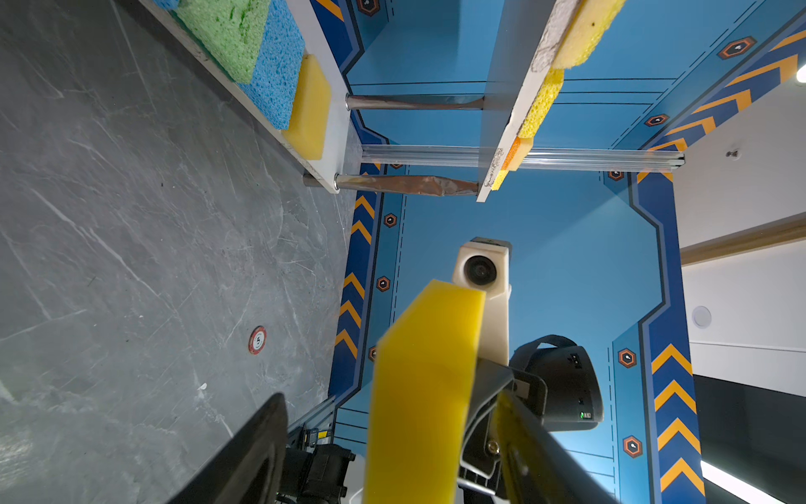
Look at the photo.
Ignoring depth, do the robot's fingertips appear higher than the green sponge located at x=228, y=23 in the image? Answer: no
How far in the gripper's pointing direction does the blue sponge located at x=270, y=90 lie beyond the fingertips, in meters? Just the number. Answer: 0.286
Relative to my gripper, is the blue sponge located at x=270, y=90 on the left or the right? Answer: left
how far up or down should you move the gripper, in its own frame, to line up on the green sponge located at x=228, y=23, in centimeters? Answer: 13.9 up
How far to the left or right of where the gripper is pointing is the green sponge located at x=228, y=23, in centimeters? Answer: 13.6 left
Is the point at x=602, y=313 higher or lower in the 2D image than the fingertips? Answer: higher
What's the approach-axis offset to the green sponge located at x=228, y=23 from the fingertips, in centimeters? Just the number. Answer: 23.5
